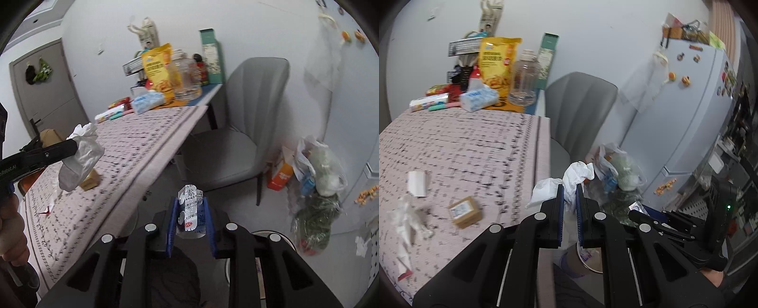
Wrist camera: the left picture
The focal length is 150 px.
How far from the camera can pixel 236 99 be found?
30.11 inches

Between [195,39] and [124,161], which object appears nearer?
[124,161]

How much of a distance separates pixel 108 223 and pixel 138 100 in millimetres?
509

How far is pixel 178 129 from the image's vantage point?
37.1cm

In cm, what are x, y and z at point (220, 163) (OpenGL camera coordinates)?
(14.4, -0.3, -67.7)

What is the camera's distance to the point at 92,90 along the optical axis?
1278 millimetres

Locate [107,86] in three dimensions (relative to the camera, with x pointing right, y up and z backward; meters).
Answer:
(-0.831, 0.775, -1.167)

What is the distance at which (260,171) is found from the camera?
2.065 ft

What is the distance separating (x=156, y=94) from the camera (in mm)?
572

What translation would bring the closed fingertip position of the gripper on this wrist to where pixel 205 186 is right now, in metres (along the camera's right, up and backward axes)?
(0.065, -0.066, -0.491)

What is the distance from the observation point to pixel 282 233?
2.315ft

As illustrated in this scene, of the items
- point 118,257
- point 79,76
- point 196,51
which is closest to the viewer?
point 118,257

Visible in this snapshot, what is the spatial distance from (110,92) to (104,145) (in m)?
1.166

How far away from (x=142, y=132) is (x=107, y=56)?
1212 mm

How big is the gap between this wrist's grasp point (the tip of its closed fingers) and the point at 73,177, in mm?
138

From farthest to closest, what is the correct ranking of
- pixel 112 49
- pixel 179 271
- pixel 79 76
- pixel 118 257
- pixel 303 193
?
pixel 79 76 > pixel 112 49 > pixel 303 193 > pixel 179 271 > pixel 118 257

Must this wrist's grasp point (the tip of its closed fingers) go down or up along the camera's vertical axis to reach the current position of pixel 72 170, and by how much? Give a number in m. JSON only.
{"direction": "up", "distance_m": 0.028}

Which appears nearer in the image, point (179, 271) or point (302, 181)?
point (179, 271)

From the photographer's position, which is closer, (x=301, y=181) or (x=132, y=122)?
(x=132, y=122)

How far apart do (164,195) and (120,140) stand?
2.795 feet

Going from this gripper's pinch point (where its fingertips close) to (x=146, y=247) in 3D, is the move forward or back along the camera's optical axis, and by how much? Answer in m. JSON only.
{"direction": "back", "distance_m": 0.067}

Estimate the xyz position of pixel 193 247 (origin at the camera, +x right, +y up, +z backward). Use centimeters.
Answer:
(2.1, -53.5, -80.9)

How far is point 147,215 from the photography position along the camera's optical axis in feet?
3.497

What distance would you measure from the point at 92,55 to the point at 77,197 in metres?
1.575

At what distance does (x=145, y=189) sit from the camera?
241 millimetres

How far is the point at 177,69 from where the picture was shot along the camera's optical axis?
1.616ft

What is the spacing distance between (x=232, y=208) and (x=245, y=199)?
11.7 cm
